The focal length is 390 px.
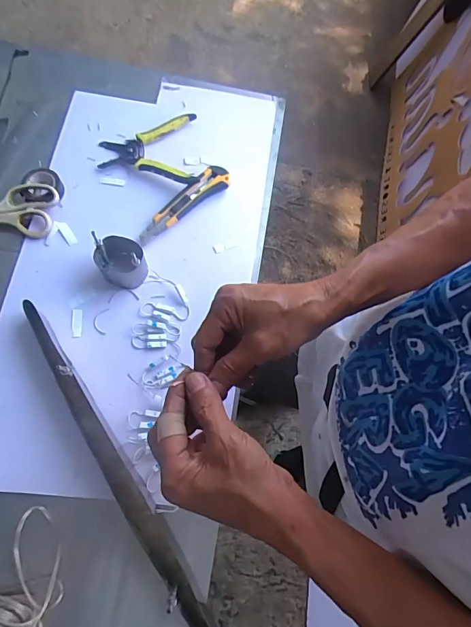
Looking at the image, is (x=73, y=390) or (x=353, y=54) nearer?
(x=73, y=390)

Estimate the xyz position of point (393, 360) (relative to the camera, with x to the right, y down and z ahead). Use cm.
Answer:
(12.4, 3.7, 30.8)

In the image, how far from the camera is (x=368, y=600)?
256mm

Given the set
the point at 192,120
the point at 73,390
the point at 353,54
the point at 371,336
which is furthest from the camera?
the point at 353,54

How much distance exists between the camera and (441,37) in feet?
4.641

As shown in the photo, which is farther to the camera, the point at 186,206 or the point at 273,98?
the point at 273,98

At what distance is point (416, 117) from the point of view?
1476mm

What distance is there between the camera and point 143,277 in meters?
0.562

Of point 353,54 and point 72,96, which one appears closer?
point 72,96

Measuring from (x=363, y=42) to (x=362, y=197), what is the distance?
2.799ft

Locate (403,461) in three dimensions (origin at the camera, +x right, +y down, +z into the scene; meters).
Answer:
(0.119, 0.104, 0.277)

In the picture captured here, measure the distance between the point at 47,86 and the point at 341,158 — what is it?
1239 mm

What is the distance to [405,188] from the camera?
1.420 metres

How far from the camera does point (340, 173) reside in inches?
63.20

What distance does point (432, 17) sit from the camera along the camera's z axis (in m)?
1.377

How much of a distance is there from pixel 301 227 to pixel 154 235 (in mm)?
1036

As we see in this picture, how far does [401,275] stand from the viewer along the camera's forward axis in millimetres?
335

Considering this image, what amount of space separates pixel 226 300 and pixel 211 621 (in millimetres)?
1143

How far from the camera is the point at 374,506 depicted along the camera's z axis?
306 millimetres

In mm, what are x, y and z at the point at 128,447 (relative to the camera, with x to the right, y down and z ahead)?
(-133, 167, 486)

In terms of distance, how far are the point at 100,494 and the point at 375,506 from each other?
32.9 centimetres

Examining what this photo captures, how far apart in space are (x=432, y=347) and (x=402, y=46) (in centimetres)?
170.7

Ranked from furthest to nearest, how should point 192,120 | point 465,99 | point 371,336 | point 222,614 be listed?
1. point 465,99
2. point 222,614
3. point 192,120
4. point 371,336
